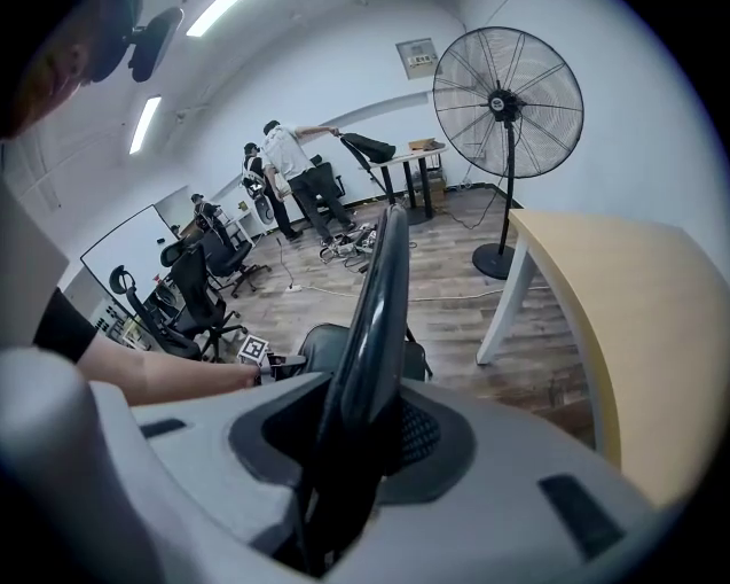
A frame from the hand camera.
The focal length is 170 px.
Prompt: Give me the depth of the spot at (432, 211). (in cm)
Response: From where the picture was taken, the spot at (432, 211) is about 201 centimetres away.

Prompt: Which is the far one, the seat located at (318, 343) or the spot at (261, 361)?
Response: Ranking the seat located at (318, 343) and the spot at (261, 361) by depth, the farther comes out as the seat located at (318, 343).

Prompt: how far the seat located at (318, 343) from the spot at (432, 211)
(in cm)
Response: From the seat located at (318, 343) to the spot at (432, 211) it is 215 centimetres.

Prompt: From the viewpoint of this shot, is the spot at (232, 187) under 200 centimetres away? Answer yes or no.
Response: No.

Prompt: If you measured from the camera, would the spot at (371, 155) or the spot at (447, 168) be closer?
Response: The spot at (371, 155) and the spot at (447, 168) differ in depth, and the closer of them is the spot at (371, 155).

